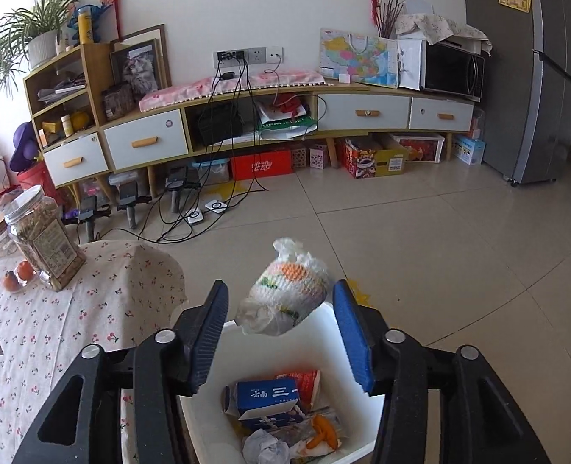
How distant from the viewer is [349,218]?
923 millimetres

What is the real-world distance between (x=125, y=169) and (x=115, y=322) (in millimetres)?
957

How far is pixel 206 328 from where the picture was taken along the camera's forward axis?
0.087 m

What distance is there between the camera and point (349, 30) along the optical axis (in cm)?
101.0

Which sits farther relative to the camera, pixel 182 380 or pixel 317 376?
pixel 317 376

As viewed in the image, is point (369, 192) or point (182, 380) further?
point (369, 192)

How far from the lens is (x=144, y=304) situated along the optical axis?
34.7cm

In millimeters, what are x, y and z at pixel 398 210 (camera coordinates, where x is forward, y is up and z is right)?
(945, 80, 438)

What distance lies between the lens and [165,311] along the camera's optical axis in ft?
1.467

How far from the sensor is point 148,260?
1.369 ft

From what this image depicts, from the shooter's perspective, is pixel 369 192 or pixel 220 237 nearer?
pixel 220 237

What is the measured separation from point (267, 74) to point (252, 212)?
1.922 feet

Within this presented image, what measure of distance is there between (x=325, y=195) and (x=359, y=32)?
35.28 inches

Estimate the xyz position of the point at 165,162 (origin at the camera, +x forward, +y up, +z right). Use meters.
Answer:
(1.022, 0.299, -0.522)

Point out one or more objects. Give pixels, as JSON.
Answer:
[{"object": "crumpled wrapper", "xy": [287, 294]}, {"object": "white bin", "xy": [240, 446]}]

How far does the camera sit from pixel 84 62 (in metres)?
0.646

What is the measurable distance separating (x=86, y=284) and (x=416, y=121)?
1.387 meters

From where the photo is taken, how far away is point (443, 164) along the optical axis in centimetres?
126.3
